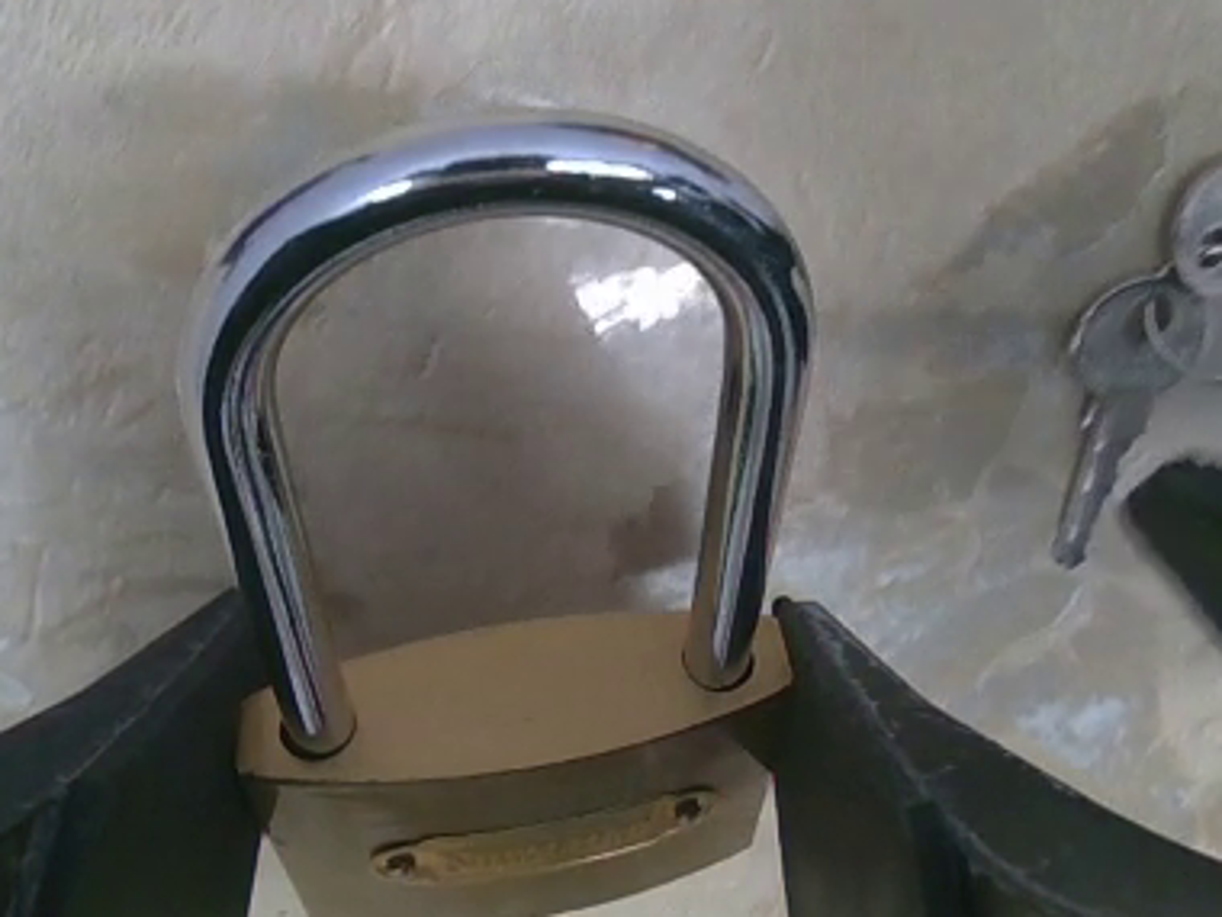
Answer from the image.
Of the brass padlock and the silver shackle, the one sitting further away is the brass padlock.
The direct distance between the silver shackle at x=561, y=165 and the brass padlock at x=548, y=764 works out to 6.2 cm.
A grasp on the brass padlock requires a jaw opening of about 4.3 cm.
